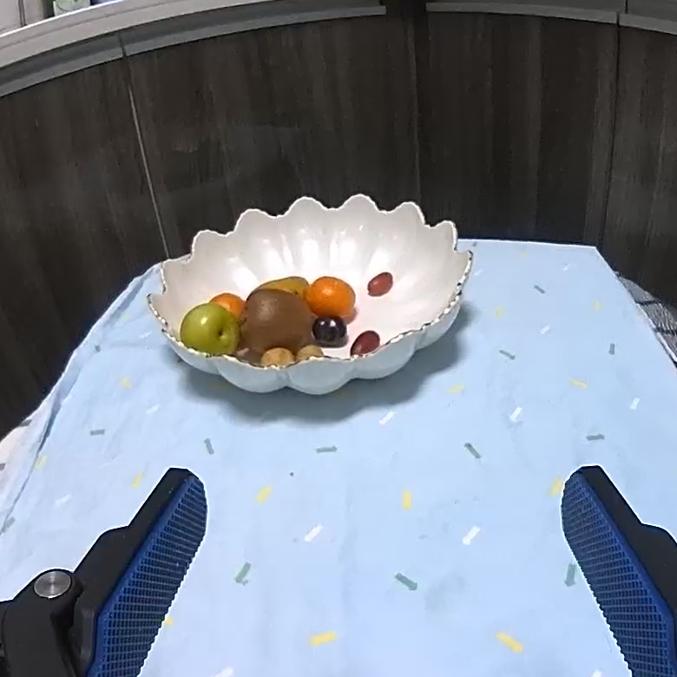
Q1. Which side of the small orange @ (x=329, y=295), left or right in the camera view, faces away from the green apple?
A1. Right

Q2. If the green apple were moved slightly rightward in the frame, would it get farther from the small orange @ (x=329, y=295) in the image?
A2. No

